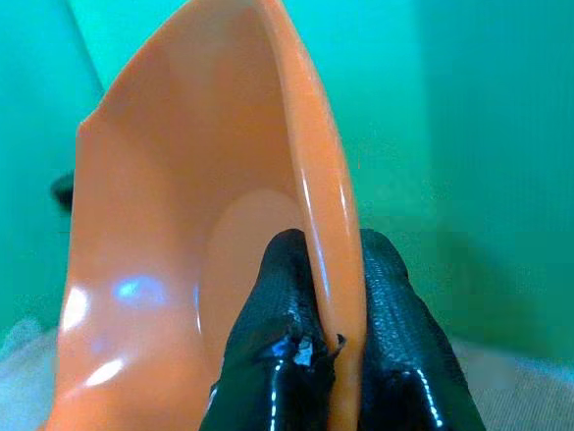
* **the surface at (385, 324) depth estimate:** 6.1 centimetres
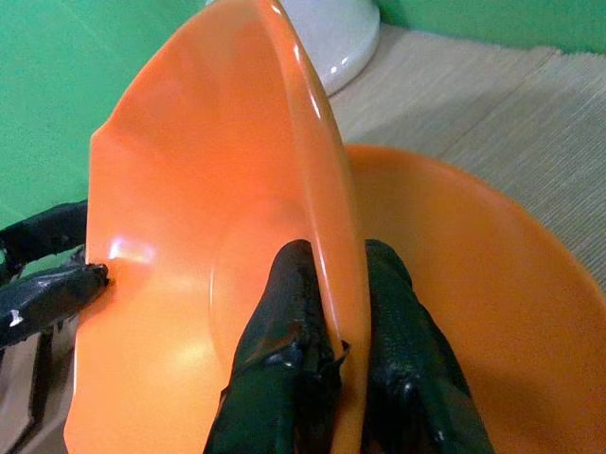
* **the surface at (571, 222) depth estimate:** 13.5 centimetres
